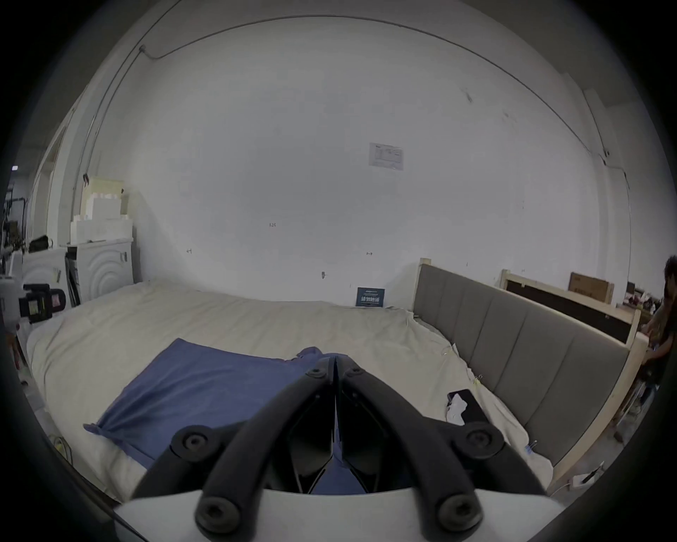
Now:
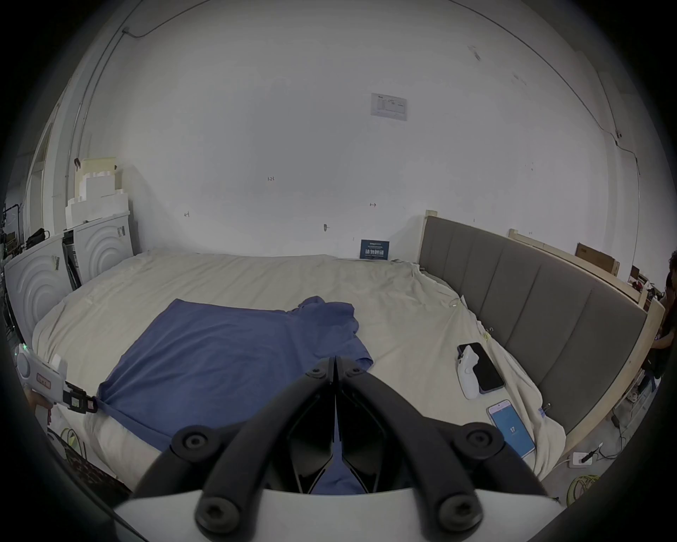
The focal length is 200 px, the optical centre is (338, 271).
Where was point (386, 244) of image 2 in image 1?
[382, 291]
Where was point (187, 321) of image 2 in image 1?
[189, 362]
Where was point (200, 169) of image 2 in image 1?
[205, 208]
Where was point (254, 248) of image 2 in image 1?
[253, 291]
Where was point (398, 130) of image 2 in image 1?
[395, 180]
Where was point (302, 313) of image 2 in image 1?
[300, 363]
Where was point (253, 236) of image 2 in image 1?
[253, 279]
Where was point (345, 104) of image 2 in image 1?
[345, 154]
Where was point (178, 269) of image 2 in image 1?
[179, 306]
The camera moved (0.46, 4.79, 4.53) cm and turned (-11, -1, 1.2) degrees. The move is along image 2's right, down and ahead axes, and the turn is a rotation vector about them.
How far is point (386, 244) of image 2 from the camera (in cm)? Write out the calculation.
Match in image 1: (382, 291)
Lens distortion: small
With the camera's turn undone = (382, 291) rotated by (11, 1, -1.2) degrees = (386, 252)
Parallax in y = 252 − 244 = 8 px, too small to triangulate
Estimated depth ≈ 120.3 cm
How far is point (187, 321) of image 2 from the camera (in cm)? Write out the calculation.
Match in image 1: (189, 362)
Lens distortion: too large to triangulate
Estimated depth ≈ 48.0 cm
